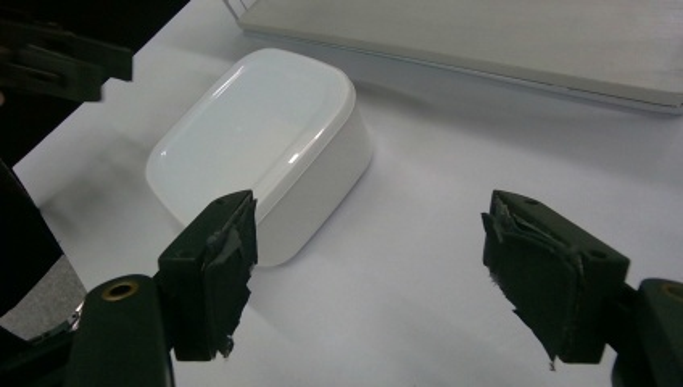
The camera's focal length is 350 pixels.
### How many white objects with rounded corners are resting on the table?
There is one white object with rounded corners on the table.

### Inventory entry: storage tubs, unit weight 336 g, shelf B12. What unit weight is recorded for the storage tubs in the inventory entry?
336 g

### What distance is the box at (258, 137) from the camera at?
20.1 cm.

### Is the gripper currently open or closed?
The gripper is open.

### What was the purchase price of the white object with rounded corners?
The photo cannot show that.

